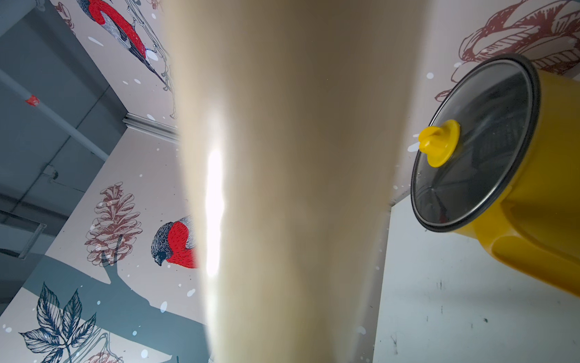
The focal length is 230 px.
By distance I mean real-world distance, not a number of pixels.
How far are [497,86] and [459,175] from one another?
0.082 m

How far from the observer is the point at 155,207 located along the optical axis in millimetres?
730

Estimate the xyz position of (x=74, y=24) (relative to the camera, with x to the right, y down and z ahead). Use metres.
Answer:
(-0.527, -0.356, 0.546)

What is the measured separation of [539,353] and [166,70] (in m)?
0.774

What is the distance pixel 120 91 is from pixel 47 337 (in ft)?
2.197

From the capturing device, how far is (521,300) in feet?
0.880

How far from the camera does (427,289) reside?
1.427ft

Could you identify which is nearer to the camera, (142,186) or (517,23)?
(517,23)

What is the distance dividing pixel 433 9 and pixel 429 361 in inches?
19.15

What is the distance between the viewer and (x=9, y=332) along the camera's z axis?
0.589 metres

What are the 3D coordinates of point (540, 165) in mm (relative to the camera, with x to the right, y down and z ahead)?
(186, -11, 178)

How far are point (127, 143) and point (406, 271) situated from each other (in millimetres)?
934

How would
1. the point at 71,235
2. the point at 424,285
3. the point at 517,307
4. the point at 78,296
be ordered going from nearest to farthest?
the point at 517,307, the point at 424,285, the point at 78,296, the point at 71,235

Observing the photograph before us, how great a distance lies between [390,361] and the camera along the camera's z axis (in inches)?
18.94

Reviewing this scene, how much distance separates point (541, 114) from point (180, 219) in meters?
0.779

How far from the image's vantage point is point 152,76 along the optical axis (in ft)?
2.017

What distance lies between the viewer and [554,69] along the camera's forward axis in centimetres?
32.0

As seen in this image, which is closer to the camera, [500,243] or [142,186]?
[500,243]

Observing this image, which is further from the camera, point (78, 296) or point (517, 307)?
point (78, 296)

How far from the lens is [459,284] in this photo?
366 mm

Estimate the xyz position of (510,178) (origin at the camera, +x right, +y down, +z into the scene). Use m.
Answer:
(0.166, -0.002, 0.181)

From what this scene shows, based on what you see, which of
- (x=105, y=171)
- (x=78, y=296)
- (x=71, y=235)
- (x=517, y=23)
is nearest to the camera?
(x=517, y=23)

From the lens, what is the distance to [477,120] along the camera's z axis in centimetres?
23.0
